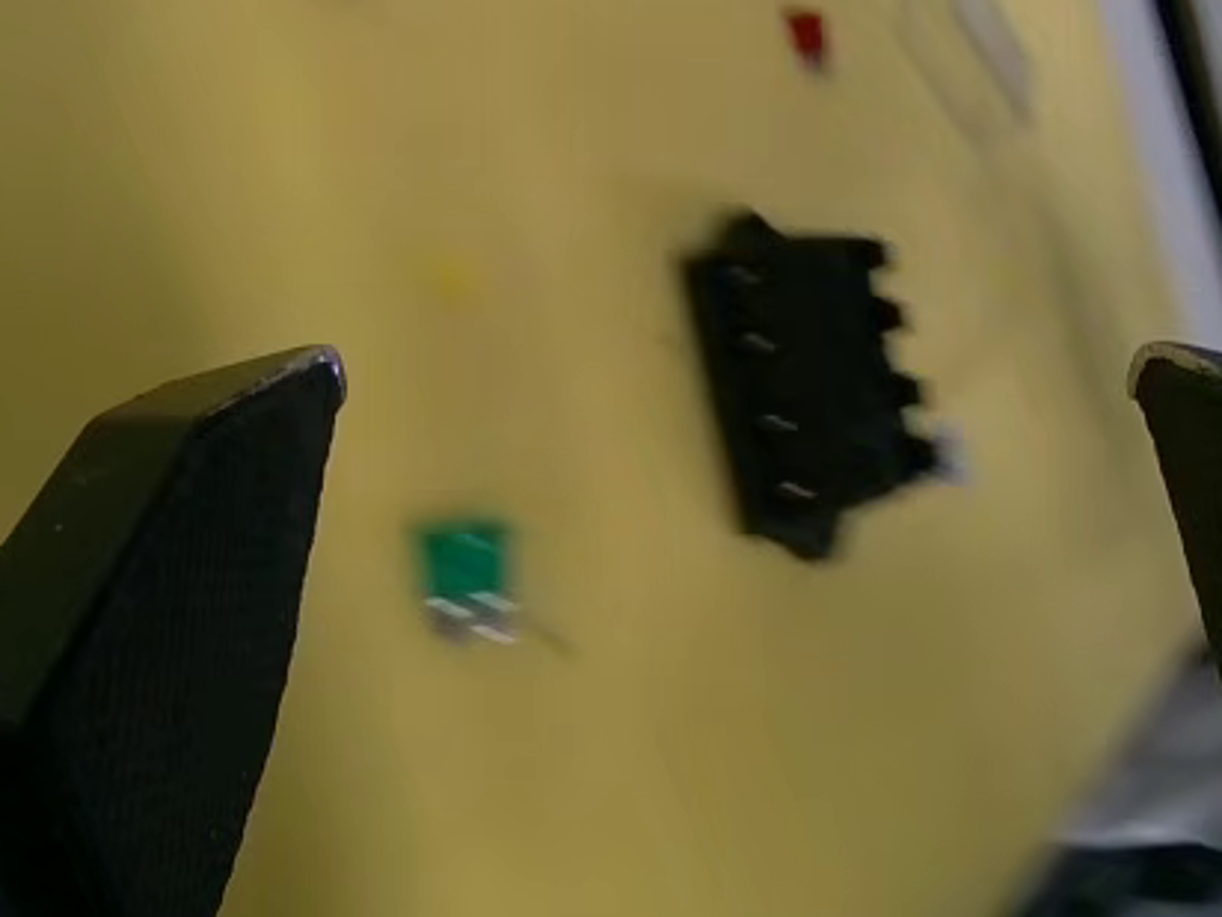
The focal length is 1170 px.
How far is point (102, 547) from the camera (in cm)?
6.5
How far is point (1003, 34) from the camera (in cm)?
48.4
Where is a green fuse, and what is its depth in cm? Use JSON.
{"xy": [464, 550], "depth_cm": 19.8}
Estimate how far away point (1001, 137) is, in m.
0.46
